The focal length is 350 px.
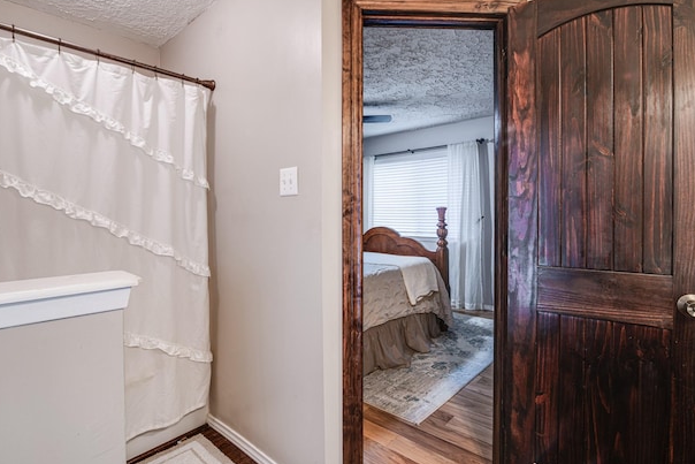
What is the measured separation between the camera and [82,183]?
1539 mm

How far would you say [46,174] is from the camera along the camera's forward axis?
146 cm

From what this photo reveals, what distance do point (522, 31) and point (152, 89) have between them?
5.48ft

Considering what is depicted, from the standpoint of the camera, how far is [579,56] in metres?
1.25

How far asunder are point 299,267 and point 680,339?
1339mm

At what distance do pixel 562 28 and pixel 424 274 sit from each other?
2.23 meters

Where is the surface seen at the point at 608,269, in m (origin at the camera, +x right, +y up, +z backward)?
(0.93, -0.14, -1.22)

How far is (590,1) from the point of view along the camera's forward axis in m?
1.23

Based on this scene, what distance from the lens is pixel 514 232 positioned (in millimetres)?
1381

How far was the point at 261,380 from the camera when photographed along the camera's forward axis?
64.0 inches

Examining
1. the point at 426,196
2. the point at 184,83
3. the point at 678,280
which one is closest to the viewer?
the point at 678,280

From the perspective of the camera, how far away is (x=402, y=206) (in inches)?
201

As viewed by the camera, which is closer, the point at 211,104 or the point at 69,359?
the point at 69,359

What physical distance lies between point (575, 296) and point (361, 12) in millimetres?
1370

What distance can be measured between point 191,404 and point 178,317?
0.49 meters

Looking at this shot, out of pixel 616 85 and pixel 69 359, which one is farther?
pixel 616 85

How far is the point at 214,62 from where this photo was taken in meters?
1.86

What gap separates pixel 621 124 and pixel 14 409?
181cm

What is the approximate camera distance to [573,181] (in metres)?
1.27

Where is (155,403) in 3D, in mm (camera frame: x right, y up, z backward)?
(-950, -851, -1715)

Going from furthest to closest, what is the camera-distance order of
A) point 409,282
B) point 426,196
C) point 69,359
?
point 426,196, point 409,282, point 69,359

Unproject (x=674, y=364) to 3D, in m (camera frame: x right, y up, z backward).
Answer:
(1.09, -0.44, -1.13)

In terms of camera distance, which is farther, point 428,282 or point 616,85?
point 428,282
